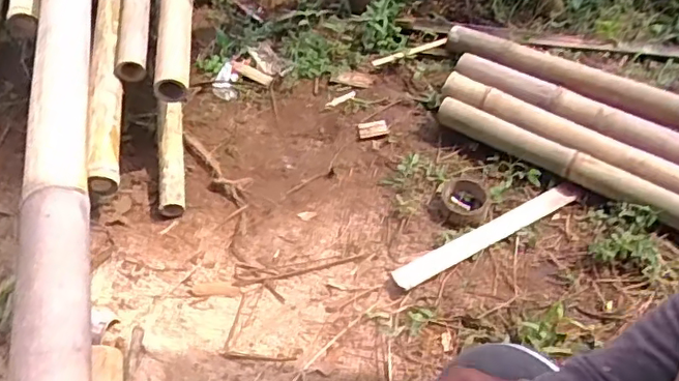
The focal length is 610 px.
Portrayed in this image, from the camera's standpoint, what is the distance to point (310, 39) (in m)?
1.47

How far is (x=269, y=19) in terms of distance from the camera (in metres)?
1.56

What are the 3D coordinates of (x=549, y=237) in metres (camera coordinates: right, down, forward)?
(0.358, 0.080, 1.039)

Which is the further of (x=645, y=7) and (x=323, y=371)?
(x=645, y=7)

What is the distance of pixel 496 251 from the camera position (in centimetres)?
102.0

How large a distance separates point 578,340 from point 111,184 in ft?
2.60

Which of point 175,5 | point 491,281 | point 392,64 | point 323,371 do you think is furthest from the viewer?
point 392,64

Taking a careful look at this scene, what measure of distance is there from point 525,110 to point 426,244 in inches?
15.14

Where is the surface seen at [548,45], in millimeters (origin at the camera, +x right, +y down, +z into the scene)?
(484, -338, 1414)

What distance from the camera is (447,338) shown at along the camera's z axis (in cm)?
91.2

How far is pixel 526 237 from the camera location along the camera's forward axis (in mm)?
1041

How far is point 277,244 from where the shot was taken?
1064mm

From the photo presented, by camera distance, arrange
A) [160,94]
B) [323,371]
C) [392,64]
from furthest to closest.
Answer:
[392,64] → [160,94] → [323,371]

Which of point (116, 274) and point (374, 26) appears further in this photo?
point (374, 26)

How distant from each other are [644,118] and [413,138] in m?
0.44

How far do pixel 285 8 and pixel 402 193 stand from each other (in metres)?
0.71

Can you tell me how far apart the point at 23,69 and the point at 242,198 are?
0.72 meters

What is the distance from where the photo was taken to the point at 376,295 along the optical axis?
0.97 m

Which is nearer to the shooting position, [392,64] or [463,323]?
[463,323]

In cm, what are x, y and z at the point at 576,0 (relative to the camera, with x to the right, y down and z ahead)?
(56.2, -45.2, 144.8)

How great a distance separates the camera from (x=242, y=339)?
93.1cm

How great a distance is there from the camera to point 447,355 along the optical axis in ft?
2.94

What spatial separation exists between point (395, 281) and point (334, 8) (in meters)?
0.85
